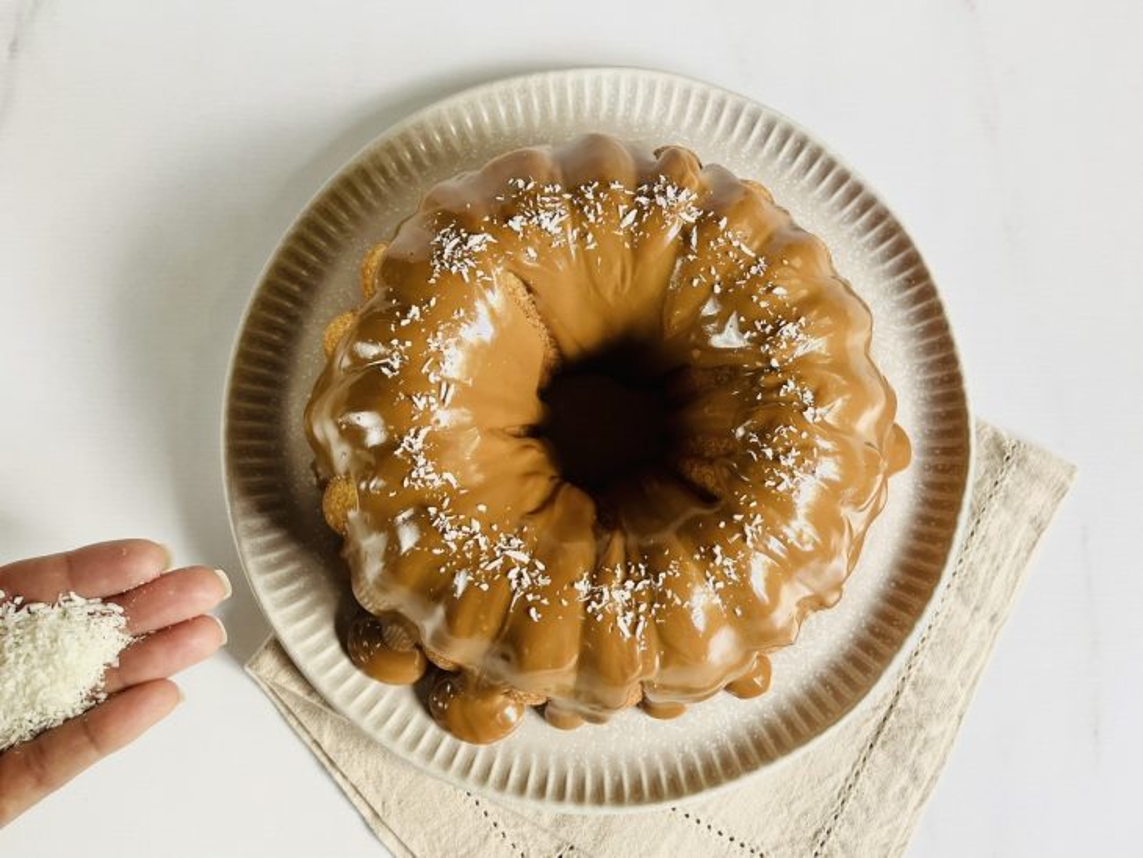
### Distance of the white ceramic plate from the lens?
It's roughly 0.583 m from the lens.

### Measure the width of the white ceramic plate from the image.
I'd estimate 0.273 m.

